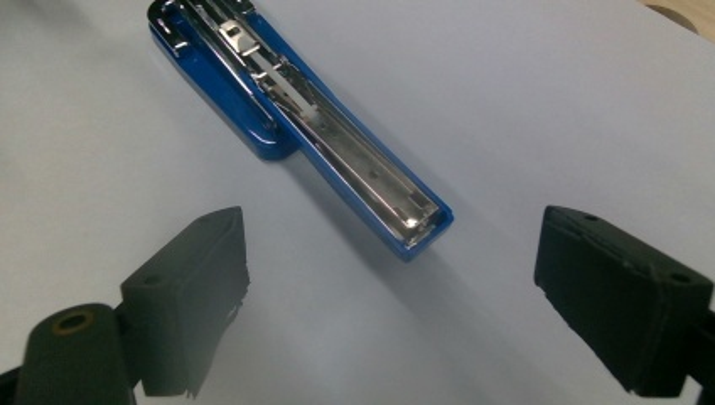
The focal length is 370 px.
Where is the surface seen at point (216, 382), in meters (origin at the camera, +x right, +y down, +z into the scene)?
(-0.054, 0.069, 0.140)

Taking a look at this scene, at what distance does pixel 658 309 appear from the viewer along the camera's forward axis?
2.50 inches

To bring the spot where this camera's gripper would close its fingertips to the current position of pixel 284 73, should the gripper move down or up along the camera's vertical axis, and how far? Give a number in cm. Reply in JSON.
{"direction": "up", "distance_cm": 6.4}

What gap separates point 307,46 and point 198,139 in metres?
0.084

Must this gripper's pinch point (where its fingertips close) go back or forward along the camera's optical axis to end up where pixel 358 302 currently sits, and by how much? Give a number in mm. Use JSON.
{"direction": "forward", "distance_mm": 39}

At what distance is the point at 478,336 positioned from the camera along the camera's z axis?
144 millimetres

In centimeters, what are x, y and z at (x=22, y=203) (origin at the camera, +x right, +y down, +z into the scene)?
(-16.2, 0.1, 17.6)

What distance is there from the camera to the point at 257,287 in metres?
0.155

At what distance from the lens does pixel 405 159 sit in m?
0.179

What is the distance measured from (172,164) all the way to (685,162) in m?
0.249

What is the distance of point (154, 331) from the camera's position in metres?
0.065

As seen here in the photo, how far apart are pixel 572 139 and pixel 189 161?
0.191 m

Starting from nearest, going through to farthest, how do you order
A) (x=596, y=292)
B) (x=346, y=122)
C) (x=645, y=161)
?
(x=596, y=292) < (x=346, y=122) < (x=645, y=161)

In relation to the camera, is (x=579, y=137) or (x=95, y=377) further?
(x=579, y=137)

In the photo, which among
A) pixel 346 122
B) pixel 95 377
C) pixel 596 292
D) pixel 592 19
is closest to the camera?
pixel 95 377

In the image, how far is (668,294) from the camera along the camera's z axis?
6.2cm

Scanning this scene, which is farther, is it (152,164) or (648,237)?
(152,164)

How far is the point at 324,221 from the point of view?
0.167 meters

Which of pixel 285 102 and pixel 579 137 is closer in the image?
pixel 285 102

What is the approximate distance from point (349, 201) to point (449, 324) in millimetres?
63

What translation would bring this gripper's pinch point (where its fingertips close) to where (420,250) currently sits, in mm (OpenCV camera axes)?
(13, 10, 15)

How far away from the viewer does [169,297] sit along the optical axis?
2.49 inches

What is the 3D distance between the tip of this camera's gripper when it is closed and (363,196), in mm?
25

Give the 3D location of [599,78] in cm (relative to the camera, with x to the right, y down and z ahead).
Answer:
(13.2, -6.7, 19.7)

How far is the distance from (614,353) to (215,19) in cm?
20.5

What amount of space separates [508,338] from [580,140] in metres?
0.105

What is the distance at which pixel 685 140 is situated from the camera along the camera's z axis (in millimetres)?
179
